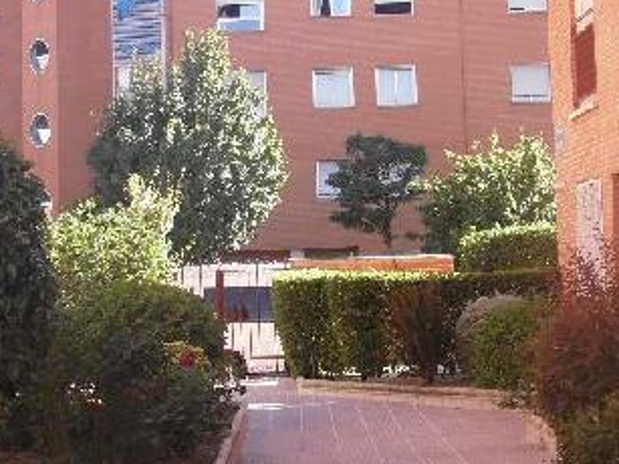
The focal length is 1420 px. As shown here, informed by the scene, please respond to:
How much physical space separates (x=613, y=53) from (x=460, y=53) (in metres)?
32.4

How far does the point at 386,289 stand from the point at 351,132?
1024 inches

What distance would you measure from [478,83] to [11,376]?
38.3 metres

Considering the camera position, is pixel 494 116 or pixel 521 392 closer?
pixel 521 392

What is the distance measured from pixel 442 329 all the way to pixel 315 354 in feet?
12.1

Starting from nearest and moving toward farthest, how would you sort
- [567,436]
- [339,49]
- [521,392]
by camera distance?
[567,436] < [521,392] < [339,49]

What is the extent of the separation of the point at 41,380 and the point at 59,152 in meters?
40.3

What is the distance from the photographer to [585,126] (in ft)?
52.8

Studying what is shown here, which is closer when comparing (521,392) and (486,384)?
(521,392)

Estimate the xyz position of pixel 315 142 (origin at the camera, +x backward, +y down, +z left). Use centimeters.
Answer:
(-4670, -295, -20)

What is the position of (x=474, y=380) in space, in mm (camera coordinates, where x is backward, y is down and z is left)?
(-18083, 1889, -2107)

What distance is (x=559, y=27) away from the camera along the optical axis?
56.4 feet

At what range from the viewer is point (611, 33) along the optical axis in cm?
1443

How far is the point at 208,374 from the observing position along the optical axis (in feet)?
44.0

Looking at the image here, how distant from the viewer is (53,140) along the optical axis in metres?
50.1

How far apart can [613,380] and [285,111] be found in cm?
3826

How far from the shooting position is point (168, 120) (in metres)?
40.1

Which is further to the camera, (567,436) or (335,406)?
(335,406)

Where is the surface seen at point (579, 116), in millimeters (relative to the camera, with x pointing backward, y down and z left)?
(-16276, -1329, -3098)

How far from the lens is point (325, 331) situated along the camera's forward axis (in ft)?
73.4

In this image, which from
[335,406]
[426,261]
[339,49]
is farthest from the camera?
[339,49]

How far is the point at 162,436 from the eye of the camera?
11.1m

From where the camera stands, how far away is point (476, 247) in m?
26.0
